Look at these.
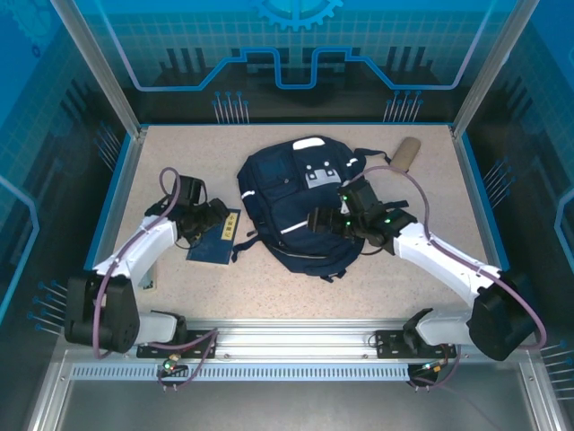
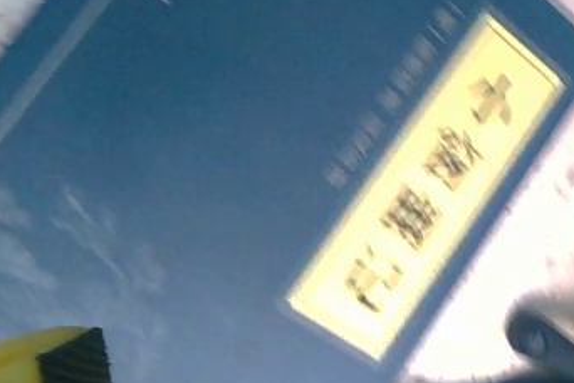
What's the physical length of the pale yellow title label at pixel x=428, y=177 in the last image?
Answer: approximately 9.5cm
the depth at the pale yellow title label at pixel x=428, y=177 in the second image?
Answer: approximately 18.0cm
